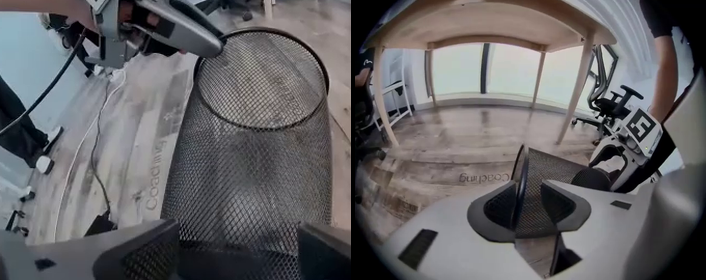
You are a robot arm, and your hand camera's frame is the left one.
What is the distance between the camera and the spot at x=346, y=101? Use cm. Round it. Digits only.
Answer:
23
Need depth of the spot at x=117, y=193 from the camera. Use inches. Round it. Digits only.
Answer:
19
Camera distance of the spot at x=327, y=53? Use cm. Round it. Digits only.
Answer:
34
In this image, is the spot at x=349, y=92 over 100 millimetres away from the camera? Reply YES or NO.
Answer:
YES
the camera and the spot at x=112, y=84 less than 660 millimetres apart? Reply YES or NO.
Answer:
NO
